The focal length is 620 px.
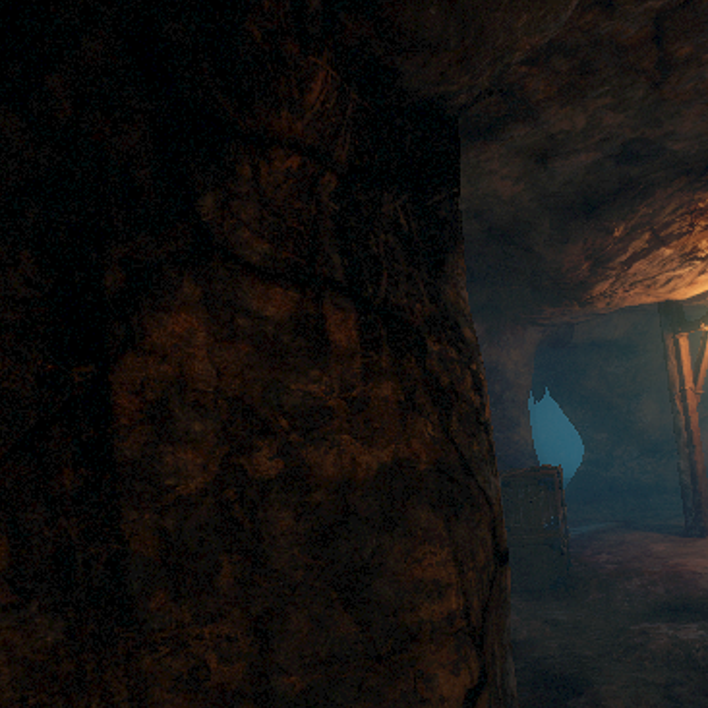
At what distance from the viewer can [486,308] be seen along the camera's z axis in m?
13.7

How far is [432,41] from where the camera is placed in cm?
316

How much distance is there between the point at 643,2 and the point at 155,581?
4582mm

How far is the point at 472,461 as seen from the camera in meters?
3.48

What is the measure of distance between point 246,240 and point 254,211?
143mm

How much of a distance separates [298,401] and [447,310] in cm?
127

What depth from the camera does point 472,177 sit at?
656cm

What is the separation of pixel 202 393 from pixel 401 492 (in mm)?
1105

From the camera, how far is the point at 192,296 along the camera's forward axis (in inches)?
115

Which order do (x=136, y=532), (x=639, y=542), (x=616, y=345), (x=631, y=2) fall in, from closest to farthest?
(x=136, y=532) → (x=631, y=2) → (x=639, y=542) → (x=616, y=345)

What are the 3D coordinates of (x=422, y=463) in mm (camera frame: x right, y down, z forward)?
(377, 593, 3268)

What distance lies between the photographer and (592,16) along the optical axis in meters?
4.22

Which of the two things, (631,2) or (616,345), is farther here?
(616,345)

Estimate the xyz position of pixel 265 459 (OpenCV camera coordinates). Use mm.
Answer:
(-405, 513, 3007)

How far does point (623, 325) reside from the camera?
16.1 metres

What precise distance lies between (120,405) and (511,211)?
6.03 m

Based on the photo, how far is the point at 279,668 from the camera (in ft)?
9.44

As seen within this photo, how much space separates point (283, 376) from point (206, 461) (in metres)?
0.53

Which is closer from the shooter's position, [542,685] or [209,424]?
[209,424]

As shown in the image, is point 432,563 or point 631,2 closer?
point 432,563

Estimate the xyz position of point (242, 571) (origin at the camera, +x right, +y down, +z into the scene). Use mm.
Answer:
(-506, 1024, 2918)

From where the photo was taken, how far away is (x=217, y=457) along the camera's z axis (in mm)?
2922

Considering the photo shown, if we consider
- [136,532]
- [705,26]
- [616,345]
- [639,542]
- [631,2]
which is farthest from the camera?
[616,345]
